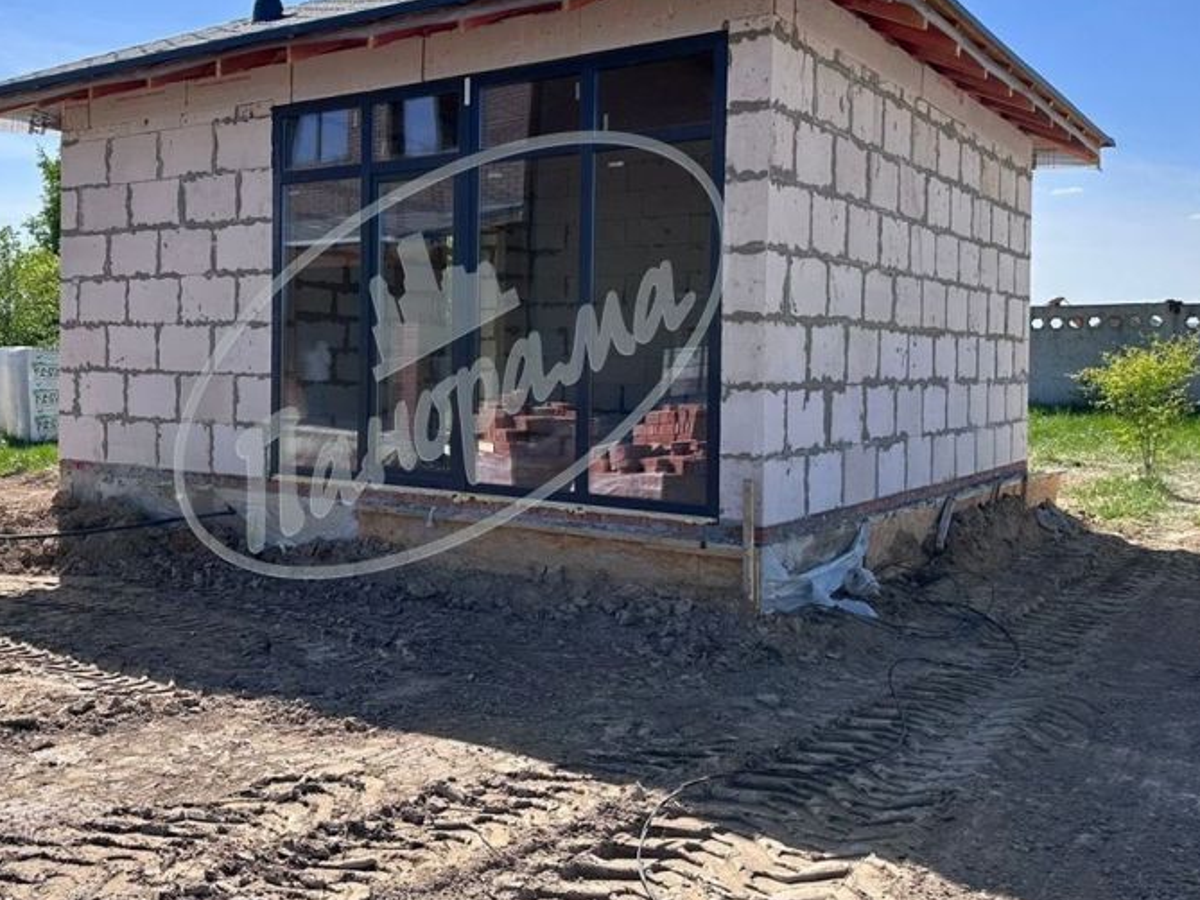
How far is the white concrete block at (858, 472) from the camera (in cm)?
732.4
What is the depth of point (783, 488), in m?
6.367
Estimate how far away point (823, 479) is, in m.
6.859
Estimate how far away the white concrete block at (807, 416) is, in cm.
664.1
